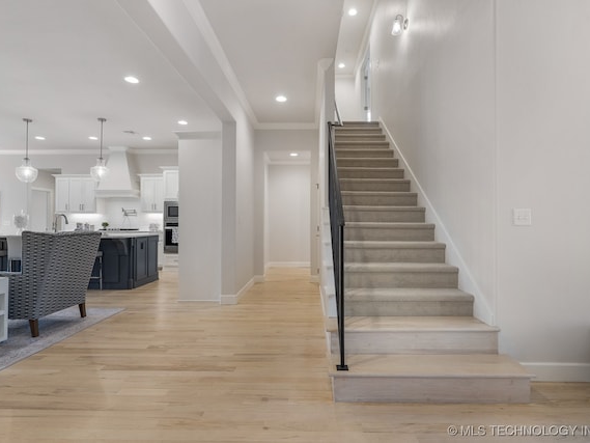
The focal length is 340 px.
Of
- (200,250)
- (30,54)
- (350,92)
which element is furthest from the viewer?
(350,92)

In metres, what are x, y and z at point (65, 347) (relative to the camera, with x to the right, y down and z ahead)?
(-2.06, 1.13, 3.10)

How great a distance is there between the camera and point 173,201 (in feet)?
26.1

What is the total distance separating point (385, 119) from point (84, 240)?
15.3 feet

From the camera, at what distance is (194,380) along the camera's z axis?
7.91 ft

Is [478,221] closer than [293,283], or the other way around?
[478,221]

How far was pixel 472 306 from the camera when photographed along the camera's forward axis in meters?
2.61

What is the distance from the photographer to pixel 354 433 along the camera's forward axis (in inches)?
70.2

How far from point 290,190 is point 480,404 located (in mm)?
7065

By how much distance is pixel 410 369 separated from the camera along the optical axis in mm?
2099

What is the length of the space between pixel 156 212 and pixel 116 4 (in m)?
6.51

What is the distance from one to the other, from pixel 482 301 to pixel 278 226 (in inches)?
255

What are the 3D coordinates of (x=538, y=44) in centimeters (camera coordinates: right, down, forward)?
(166, -121, 226)

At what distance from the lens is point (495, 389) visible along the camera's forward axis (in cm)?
202

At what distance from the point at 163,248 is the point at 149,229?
2.34 feet

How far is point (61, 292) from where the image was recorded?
3.68m

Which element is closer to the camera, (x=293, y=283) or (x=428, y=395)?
(x=428, y=395)

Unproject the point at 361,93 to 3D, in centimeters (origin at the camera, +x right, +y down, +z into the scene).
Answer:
(157, -301, 794)

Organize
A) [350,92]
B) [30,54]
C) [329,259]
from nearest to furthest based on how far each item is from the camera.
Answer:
[329,259] < [30,54] < [350,92]

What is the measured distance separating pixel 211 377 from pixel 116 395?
23.4 inches

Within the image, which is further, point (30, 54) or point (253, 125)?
point (253, 125)

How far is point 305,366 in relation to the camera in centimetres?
260

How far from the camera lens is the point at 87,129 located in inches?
263
